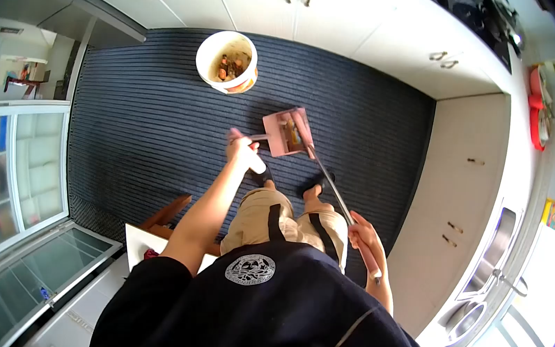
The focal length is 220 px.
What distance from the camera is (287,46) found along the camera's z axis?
1.194 metres

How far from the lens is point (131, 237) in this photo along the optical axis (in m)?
0.745

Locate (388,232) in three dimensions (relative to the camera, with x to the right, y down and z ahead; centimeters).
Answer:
(77.7, 39.9, 130.6)

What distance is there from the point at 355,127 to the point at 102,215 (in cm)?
212.0

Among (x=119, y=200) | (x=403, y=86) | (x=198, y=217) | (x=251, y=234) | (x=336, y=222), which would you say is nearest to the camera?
(x=198, y=217)

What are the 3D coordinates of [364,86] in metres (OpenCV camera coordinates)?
(0.563, -0.558, 1.214)

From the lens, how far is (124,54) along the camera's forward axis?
1.138m

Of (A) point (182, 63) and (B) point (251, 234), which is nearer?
(B) point (251, 234)

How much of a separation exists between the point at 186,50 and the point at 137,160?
2.780 feet

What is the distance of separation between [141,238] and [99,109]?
1288 millimetres

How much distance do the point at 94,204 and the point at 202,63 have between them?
1.576m

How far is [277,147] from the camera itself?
1.209 m

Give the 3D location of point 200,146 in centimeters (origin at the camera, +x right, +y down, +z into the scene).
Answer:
(-49.6, -18.0, 131.9)

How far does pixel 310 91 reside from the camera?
1.248 metres

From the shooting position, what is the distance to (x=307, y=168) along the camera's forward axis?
130.7 cm

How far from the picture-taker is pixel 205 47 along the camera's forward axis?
2.955 feet

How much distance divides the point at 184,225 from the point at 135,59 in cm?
153.4

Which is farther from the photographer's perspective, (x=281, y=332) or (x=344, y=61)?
(x=344, y=61)

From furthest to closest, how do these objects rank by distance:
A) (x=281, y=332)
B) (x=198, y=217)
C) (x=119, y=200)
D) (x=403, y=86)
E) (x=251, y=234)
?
(x=119, y=200) > (x=403, y=86) > (x=251, y=234) > (x=198, y=217) > (x=281, y=332)

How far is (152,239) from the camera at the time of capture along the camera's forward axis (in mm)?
740

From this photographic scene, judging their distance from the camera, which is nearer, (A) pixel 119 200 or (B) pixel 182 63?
(B) pixel 182 63

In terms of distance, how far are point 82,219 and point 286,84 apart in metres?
2.183

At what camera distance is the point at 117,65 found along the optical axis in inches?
46.10
